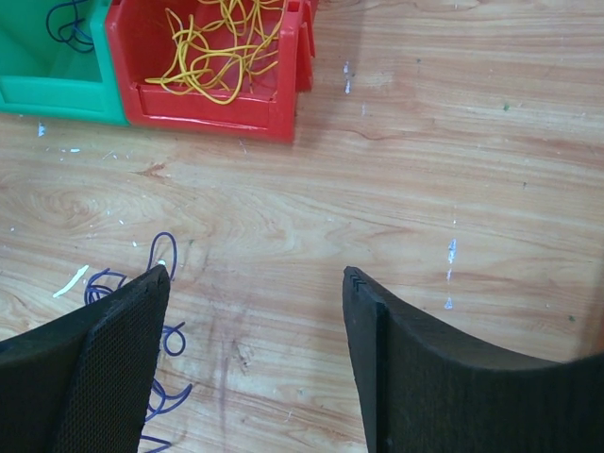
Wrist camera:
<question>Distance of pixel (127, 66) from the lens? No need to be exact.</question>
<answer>About 10 inches.</answer>
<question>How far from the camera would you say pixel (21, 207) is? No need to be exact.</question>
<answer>About 12 inches.</answer>
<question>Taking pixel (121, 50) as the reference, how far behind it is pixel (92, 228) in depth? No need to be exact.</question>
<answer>About 2 inches.</answer>
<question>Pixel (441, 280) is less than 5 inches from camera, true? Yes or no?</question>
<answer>No.</answer>
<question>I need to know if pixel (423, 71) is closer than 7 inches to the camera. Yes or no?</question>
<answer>No.</answer>
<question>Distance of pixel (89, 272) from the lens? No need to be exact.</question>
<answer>About 11 inches.</answer>
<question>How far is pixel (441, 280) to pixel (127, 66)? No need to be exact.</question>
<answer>About 9 inches.</answer>
